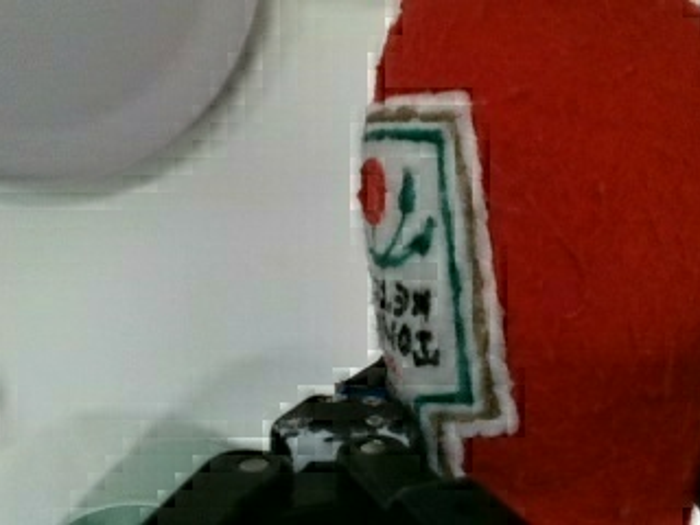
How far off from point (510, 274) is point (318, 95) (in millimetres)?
271

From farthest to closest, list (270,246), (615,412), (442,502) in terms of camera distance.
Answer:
1. (270,246)
2. (615,412)
3. (442,502)

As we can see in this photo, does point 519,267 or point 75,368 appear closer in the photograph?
point 519,267

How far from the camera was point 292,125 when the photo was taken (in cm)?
35.7

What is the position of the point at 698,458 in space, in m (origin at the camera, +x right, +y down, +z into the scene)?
(0.066, 0.037, 0.124)

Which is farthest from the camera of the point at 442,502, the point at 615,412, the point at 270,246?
the point at 270,246

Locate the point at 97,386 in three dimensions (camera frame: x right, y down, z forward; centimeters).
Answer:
(-12.7, 6.2, 34.9)

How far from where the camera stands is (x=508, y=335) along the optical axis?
0.110m

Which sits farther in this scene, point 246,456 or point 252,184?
point 252,184

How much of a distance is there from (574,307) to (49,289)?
0.313m

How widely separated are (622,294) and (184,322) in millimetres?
275

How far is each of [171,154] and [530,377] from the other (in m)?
0.284

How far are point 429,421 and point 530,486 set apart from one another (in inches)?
0.86

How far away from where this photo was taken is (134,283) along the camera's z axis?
1.155ft

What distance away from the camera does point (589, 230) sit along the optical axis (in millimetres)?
104

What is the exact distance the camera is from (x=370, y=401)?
129 millimetres

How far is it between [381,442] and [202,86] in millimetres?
282

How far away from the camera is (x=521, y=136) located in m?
0.102

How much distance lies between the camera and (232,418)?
0.343m

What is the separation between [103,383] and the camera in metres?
0.349

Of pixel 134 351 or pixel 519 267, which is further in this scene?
pixel 134 351

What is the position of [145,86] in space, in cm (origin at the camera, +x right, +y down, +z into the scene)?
(-10.5, -9.1, 35.4)

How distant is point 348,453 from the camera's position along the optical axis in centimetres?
10.5
